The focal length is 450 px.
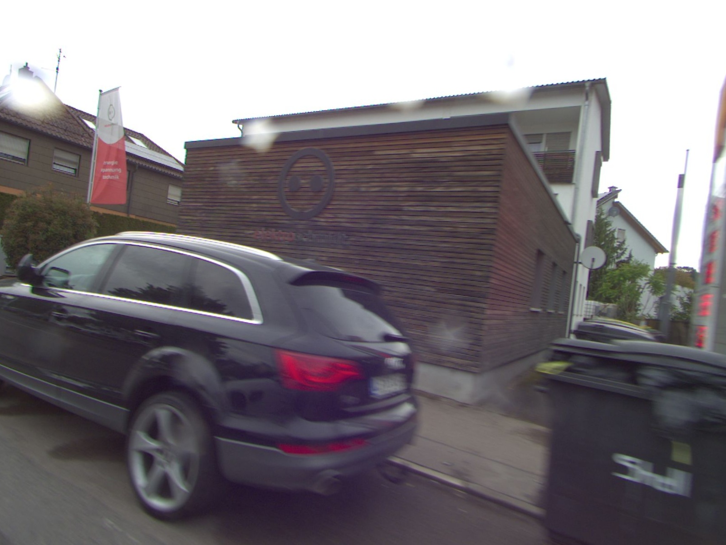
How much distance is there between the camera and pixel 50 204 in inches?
584

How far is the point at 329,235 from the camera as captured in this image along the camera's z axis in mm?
7571

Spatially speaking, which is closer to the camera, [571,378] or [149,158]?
[571,378]

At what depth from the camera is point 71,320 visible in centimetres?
339

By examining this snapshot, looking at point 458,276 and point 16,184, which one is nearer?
point 458,276

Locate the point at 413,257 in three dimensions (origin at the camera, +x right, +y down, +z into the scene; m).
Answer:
(0.75, -0.21, 6.77)

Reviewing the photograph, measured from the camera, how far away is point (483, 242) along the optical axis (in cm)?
628

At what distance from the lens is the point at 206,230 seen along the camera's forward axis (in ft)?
29.8

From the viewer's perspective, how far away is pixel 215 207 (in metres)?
8.95

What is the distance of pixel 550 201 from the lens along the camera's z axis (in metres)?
9.88

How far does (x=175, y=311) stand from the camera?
2.96 m

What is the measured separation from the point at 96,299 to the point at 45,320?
48cm

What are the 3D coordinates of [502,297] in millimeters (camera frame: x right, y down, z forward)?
(2099, 362, 6836)

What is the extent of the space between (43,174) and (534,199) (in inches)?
881

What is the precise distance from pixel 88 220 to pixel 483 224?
48.8 feet

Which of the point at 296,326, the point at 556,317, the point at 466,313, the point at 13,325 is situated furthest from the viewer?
the point at 556,317

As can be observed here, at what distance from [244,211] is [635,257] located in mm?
42666

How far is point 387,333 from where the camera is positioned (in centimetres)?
314

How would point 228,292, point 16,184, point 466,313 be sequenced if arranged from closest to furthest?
point 228,292 < point 466,313 < point 16,184

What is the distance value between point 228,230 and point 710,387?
26.0 feet

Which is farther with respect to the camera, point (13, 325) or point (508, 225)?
point (508, 225)

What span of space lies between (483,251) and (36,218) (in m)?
15.0

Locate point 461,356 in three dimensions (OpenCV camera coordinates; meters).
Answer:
(1.37, 1.13, 6.28)
